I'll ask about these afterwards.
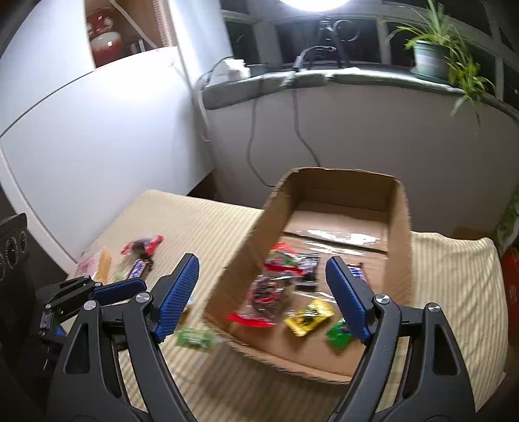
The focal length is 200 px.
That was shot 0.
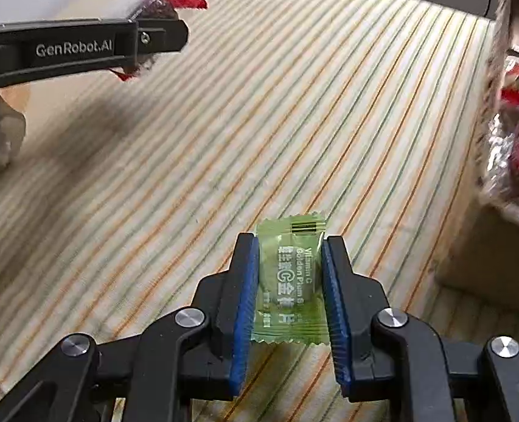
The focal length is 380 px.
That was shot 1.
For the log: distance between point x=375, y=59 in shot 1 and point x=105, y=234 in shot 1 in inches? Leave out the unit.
7.2
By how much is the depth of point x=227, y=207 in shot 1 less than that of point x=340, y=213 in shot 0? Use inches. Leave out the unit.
4.6
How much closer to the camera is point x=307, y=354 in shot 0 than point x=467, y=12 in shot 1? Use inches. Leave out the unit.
12.1
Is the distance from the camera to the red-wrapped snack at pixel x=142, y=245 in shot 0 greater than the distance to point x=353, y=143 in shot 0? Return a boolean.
false
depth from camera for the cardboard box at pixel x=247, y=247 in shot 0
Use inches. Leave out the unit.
8.7
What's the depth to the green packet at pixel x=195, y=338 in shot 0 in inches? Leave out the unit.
7.5
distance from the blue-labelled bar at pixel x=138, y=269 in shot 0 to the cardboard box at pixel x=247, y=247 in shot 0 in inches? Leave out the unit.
7.7
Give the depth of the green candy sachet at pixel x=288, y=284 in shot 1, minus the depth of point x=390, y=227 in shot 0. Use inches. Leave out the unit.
-4.7
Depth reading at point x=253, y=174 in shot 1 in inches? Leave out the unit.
7.1
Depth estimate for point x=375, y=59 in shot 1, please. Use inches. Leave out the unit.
8.2
